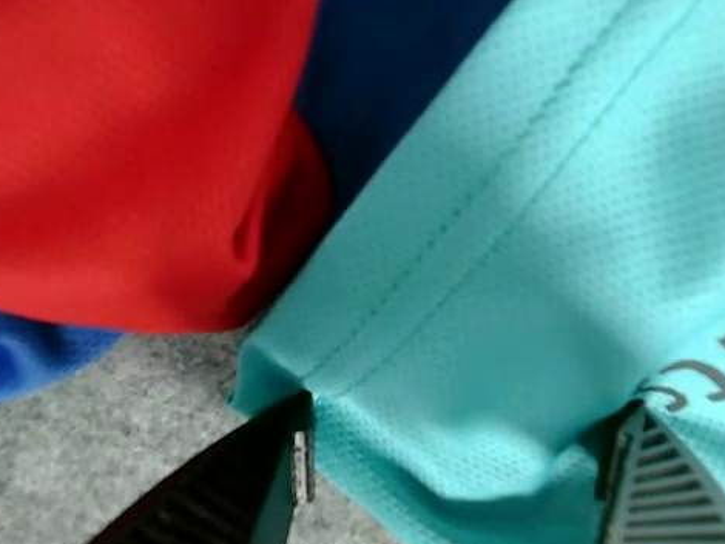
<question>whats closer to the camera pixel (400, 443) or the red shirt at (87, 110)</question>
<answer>The red shirt at (87, 110).</answer>
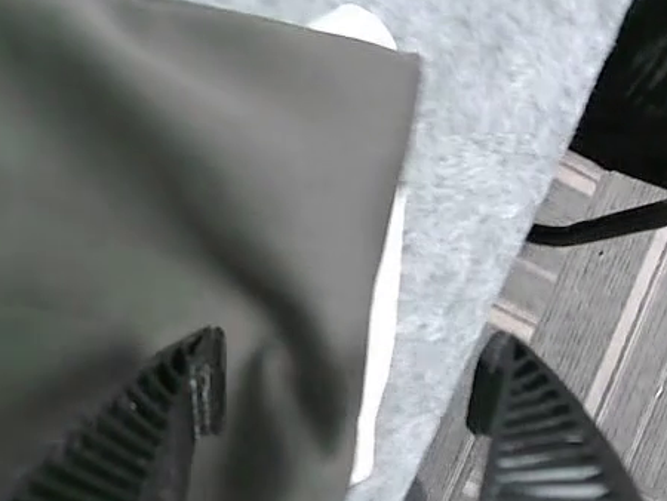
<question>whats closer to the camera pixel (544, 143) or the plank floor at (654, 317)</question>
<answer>Pixel (544, 143).</answer>
